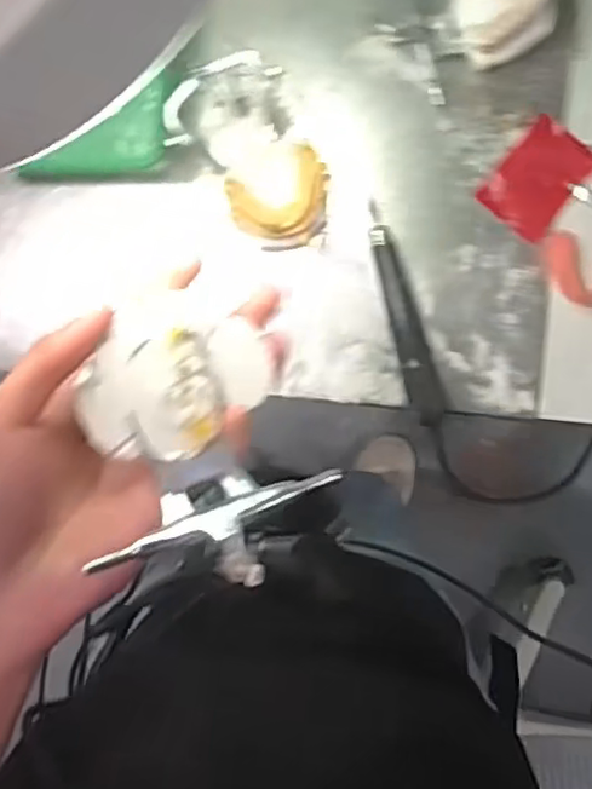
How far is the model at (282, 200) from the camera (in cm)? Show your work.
Endpoints: (285, 137), (285, 249)
Actual size ~ 8.0 cm
Apparent size = 249 - 137 = 112 px
Focal length ~ 790 px
Depth = focal length * actual size / apparent size = 790 * 8.0 / 112 = 56.4 cm
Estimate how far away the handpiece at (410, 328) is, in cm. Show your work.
Endpoints: (371, 210), (439, 424)
Actual size ~ 16.2 cm
Apparent size = sqrt((439 - 371)**2 + (424 - 210)**2) = 225 px
Depth = focal length * actual size / apparent size = 790 * 16.2 / 225 = 56.9 cm
